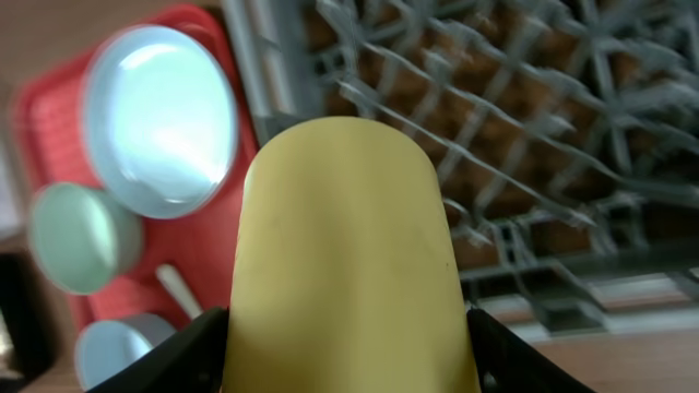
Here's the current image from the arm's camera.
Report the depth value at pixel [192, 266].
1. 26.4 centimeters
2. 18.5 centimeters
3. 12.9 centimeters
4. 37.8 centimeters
4. 37.8 centimeters

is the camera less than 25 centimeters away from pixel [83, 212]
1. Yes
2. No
2. No

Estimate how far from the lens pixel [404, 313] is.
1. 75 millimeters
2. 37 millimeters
1. 75 millimeters

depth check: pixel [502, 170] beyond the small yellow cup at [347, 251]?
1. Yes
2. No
1. Yes

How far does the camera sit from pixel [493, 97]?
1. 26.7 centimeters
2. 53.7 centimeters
1. 26.7 centimeters

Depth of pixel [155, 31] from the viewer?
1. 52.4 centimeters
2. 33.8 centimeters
2. 33.8 centimeters

